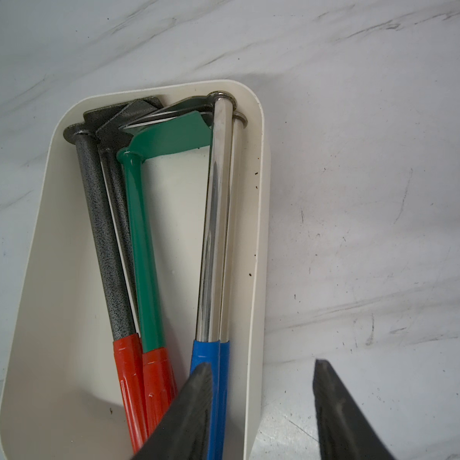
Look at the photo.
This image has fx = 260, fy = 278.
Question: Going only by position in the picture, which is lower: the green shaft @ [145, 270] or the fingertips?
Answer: The fingertips are lower in the picture.

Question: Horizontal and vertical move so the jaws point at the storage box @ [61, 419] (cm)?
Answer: 23.0 centimeters left and 22.2 centimeters down in the tool frame.

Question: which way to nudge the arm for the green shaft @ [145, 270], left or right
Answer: My answer: left.

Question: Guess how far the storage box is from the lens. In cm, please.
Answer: Close to 29.2 centimeters.

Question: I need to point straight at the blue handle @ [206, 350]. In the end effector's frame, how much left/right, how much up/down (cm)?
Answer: To center the blue handle @ [206, 350] on the tool axis, the gripper moves 5.3 centimeters left and 11.3 centimeters down.

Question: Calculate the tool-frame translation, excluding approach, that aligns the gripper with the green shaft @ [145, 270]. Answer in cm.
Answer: The in-plane displacement from the gripper axis to the green shaft @ [145, 270] amounts to 13.2 centimeters left and 7.9 centimeters down.

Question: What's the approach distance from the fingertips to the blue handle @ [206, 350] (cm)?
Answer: Around 10.5 centimeters to go.

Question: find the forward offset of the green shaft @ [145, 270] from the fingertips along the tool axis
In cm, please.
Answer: 17.5 centimeters or so.

